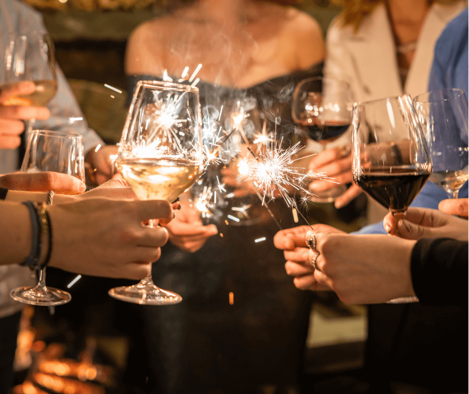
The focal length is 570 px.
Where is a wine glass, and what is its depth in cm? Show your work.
Pixel: (159, 159)
Opposite edges: (144, 303), (168, 82)
Span in pixels = sqrt((168 - 144)**2 + (303 - 82)**2) = 222 px
True span ~ 22.5 cm
Depth = focal length * true span / span in pixels = 570 * 22.5 / 222 = 57.8 cm
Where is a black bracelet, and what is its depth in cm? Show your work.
Pixel: (35, 237)
Opposite edges: (33, 202), (33, 267)
Span in pixels = 267 - 202 = 65 px
True span ~ 6.0 cm
Depth = focal length * true span / span in pixels = 570 * 6.0 / 65 = 52.6 cm
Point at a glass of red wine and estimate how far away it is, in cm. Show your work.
Pixel: (389, 154)
Opposite edges: (383, 99), (410, 301)
Span in pixels = sqrt((410 - 383)**2 + (301 - 99)**2) = 204 px
True span ~ 22.1 cm
Depth = focal length * true span / span in pixels = 570 * 22.1 / 204 = 61.8 cm
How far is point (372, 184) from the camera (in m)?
0.616
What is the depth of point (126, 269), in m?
0.556
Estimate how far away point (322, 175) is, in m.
0.786
